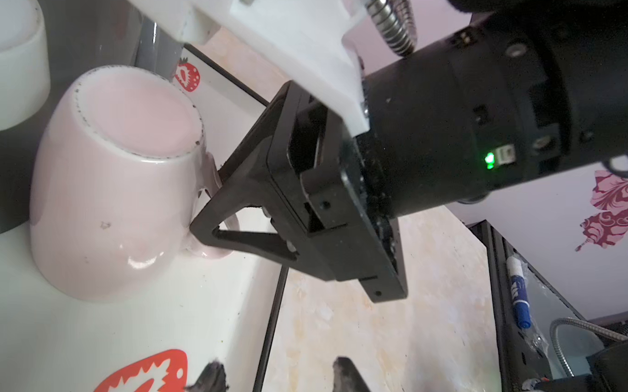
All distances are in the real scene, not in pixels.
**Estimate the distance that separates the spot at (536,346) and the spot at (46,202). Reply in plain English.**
About 54.8 cm apart.

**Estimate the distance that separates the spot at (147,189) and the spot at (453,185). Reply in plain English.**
About 11.5 cm apart.

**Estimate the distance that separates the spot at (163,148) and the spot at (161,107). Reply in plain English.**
About 2.3 cm apart.

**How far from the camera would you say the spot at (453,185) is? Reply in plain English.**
The spot at (453,185) sits about 11.5 cm away.

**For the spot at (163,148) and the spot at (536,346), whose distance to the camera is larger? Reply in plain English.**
The spot at (536,346) is deeper.

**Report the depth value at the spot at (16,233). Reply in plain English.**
Its depth is about 15.1 cm.

